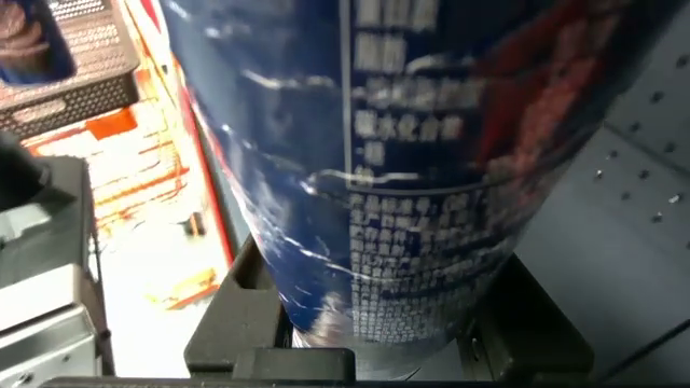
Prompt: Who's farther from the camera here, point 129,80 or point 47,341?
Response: Point 129,80.

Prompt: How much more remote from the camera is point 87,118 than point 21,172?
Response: Around 206 millimeters.

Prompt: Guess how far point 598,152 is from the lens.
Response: Around 267 millimeters.

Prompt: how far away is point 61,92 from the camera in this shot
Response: Around 587 millimeters.

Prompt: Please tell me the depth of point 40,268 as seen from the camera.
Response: Around 390 millimeters.

